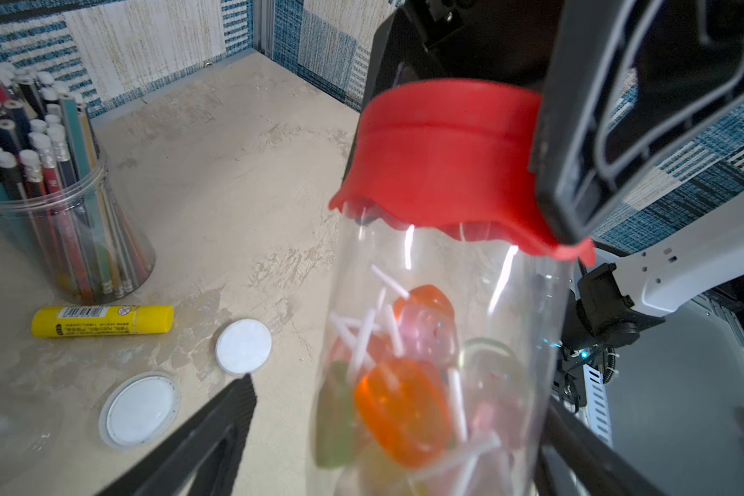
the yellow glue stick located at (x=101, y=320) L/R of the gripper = left
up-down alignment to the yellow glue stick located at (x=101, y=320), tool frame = 3.7 in down
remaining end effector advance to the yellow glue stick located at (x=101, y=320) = 5.3 in
